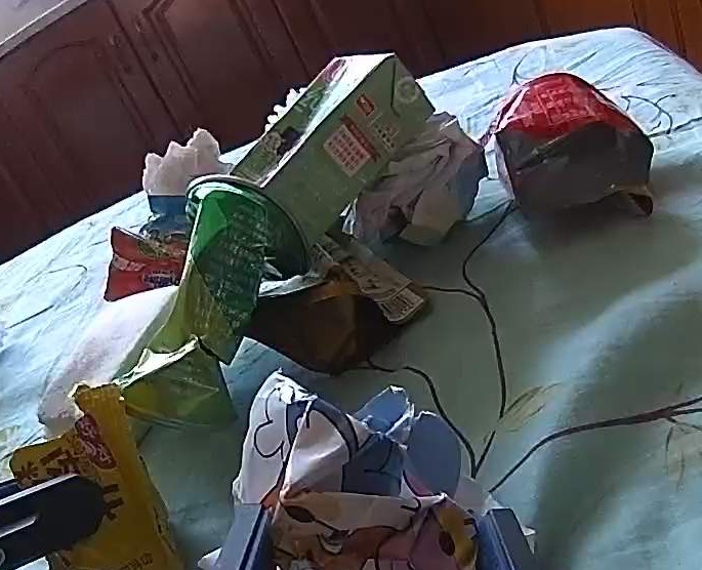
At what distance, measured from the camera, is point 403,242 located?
274 millimetres

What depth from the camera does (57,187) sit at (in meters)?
1.43

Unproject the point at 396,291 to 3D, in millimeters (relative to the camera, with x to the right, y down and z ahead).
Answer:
(17, 2, 232)

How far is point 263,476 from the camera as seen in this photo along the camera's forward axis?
117mm

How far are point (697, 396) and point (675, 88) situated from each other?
21.5 cm

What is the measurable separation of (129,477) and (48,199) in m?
1.47

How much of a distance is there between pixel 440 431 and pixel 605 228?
0.451 feet

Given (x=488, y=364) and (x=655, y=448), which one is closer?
(x=655, y=448)

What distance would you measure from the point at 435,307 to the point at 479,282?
19 millimetres

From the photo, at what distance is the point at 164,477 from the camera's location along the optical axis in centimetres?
21.0

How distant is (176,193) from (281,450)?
0.34 meters

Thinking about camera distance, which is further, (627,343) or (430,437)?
(627,343)

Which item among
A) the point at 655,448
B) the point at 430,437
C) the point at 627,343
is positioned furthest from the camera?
the point at 627,343

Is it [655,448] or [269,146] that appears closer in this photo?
[655,448]

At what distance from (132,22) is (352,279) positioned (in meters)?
1.38

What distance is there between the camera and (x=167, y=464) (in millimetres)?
215

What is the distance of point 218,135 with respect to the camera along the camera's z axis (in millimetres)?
1503

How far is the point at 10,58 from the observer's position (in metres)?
1.27

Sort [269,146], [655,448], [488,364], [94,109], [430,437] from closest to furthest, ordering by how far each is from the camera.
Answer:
1. [430,437]
2. [655,448]
3. [488,364]
4. [269,146]
5. [94,109]

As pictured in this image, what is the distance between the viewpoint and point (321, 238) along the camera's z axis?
0.23 m

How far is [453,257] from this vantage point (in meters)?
0.25

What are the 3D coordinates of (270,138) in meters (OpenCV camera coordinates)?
(-0.032, -0.059, 0.248)

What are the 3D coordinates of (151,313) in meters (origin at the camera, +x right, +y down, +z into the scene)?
(-0.084, 0.011, 0.257)
